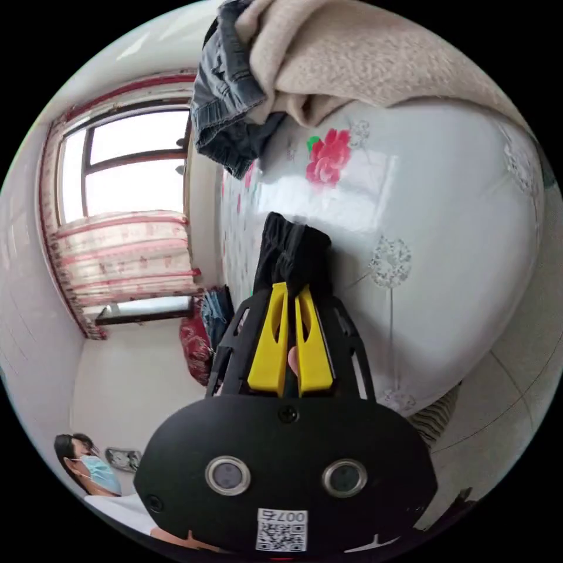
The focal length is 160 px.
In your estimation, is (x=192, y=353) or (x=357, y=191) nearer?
(x=357, y=191)

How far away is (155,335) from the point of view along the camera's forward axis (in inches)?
101.44

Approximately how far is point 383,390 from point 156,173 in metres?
3.371

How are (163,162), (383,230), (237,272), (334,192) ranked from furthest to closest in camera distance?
1. (163,162)
2. (237,272)
3. (334,192)
4. (383,230)

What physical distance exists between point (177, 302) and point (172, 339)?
2.448ft

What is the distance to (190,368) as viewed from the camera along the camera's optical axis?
86.28 inches

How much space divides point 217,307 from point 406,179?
5.170ft

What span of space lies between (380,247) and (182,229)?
2916 millimetres

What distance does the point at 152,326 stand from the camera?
2678 millimetres

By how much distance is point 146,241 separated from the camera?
2058mm

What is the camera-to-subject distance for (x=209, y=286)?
2994mm

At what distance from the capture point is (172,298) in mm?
2616

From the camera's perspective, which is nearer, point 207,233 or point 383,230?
point 383,230

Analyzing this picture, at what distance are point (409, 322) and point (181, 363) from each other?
323.2 cm

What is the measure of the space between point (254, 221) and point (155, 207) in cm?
276.3

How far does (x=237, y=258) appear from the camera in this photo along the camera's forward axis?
1005 millimetres

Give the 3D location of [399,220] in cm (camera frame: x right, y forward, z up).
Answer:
(10.8, 12.5, 6.3)

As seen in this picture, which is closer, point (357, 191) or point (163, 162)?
point (357, 191)

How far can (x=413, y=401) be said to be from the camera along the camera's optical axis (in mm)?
122

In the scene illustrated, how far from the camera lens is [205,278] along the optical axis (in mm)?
2891

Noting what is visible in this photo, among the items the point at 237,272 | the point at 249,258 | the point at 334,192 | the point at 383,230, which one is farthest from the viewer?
the point at 237,272

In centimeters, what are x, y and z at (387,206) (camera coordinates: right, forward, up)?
(10.3, 13.4, 8.2)

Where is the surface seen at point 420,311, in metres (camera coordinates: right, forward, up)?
(0.120, 0.115, -0.021)
